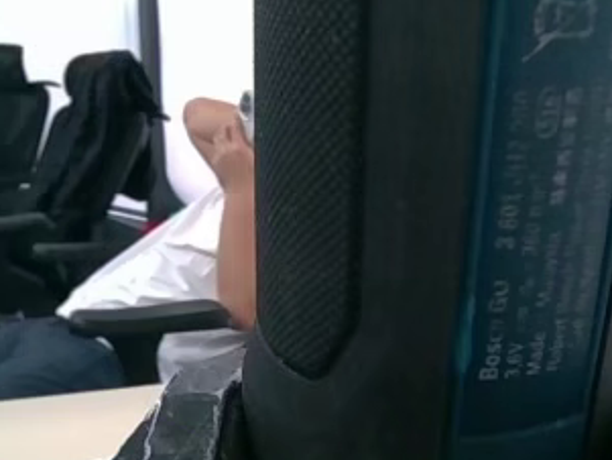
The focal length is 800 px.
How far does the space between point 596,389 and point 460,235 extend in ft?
0.070

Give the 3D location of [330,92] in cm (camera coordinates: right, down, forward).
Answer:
(0.2, -1.0, 5.9)

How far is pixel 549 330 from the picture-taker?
0.062 m

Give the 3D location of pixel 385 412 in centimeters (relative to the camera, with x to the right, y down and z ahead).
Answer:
(0.6, 1.4, 6.2)

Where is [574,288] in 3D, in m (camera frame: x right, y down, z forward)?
(0.021, 0.005, 0.061)

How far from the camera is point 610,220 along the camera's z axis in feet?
0.199

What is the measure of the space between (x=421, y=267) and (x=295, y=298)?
11mm

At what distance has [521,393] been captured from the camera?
0.205 ft

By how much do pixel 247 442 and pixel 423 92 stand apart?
0.038 m

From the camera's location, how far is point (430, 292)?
0.192 feet

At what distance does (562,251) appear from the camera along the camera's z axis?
0.060 metres

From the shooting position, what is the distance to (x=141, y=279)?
1400 millimetres

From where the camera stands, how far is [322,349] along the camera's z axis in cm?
6.3

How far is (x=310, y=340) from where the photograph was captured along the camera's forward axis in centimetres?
6.4

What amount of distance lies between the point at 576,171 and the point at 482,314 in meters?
0.013

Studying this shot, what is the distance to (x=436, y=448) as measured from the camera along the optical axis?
6.3 centimetres
